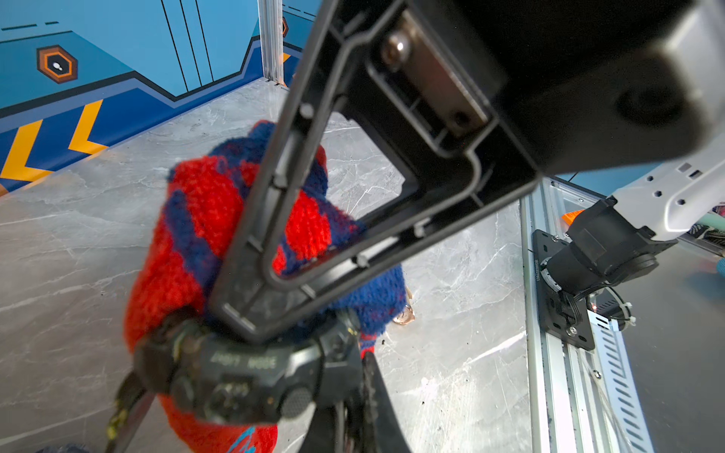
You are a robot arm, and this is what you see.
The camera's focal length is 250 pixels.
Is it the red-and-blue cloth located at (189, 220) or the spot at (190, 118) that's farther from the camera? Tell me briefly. I'd go with the spot at (190, 118).
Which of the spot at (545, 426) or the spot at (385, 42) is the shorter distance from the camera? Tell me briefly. The spot at (385, 42) sits closer.
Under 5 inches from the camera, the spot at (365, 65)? yes
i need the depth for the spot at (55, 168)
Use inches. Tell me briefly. Estimated at 15.9 inches.
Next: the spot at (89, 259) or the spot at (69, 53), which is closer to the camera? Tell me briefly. The spot at (89, 259) is in front.
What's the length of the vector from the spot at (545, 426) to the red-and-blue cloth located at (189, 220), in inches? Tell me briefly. Around 15.9 inches, point to point.
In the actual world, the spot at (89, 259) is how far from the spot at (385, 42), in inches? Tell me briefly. Looks like 16.6 inches.
